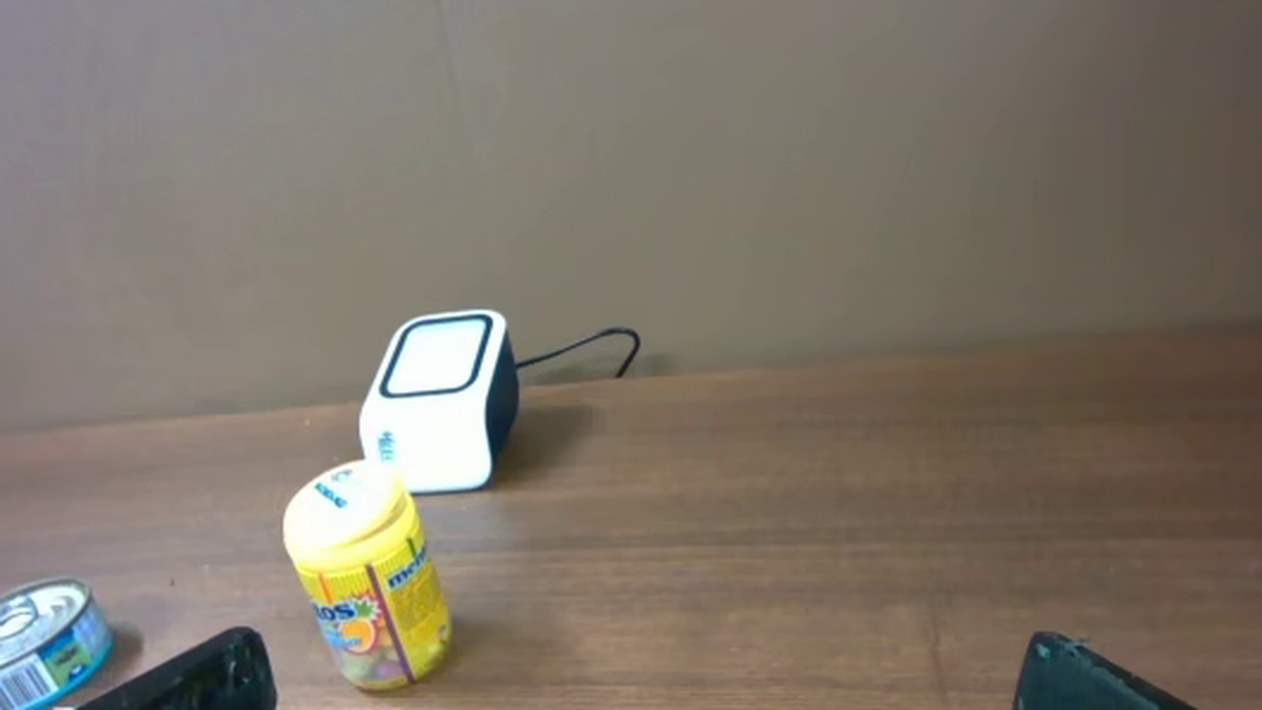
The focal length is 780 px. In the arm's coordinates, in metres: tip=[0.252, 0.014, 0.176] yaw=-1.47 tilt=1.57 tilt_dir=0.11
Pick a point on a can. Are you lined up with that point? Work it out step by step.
Can: at (25, 649)
Spot straight below the gripper: below the image
Error right in the image ≈ -0.333 m
Error up in the image ≈ 0.213 m
Image right, in the arm's axes = (cos(yaw), sin(yaw)) = (cos(-1.47), sin(-1.47)) = (0.101, -0.995)
Image up, in the arm's axes = (-sin(yaw), cos(yaw)) = (0.995, 0.101)
Move = error right × image right + error up × image up = -0.333 × (0.101, -0.995) + 0.213 × (0.995, 0.101) = (0.178, 0.353) m
New position = tip + move = (0.252, 0.014) + (0.178, 0.353) = (0.430, 0.367) m
Distance to move = √(0.178² + 0.353²) = 0.395 m
Lined up (within 0.02 m)? 0.395 ≥ 0.02, so no
